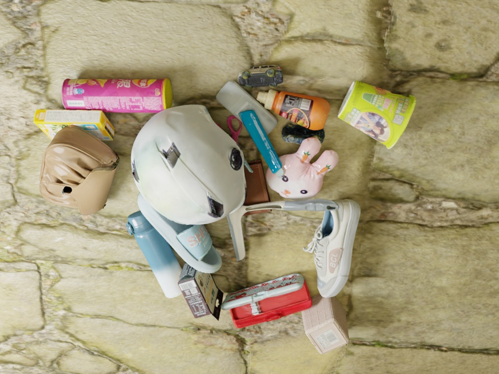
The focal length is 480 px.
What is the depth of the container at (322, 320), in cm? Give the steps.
Opposite edges: (320, 295), (320, 353)
Real size ≈ 13.7 cm
Size in pixels = 353 - 295 = 58 px
Distance from the camera = focal length × real size / size in pixels = 480 × 13.7 / 58 = 113.4 cm
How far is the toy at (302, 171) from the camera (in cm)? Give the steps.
Opposite edges: (319, 140), (273, 190)
Real size ≈ 14.4 cm
Size in pixels = √((319 - 273)² + (190 - 140)²) = 68 px
Distance from the camera = focal length × real size / size in pixels = 480 × 14.4 / 68 = 101.6 cm
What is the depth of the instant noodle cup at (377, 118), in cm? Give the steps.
Opposite edges: (346, 94), (407, 125)
Real size ≈ 13.5 cm
Size in pixels = √((407 - 346)² + (125 - 94)²) = 68 px
Distance from the camera = focal length × real size / size in pixels = 480 × 13.5 / 68 = 95.3 cm
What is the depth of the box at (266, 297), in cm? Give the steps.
Opposite edges: (221, 308), (306, 282)
Real size ≈ 20.8 cm
Size in pixels = √((306 - 221)² + (308 - 282)²) = 89 px
Distance from the camera = focal length × real size / size in pixels = 480 × 20.8 / 89 = 112.2 cm
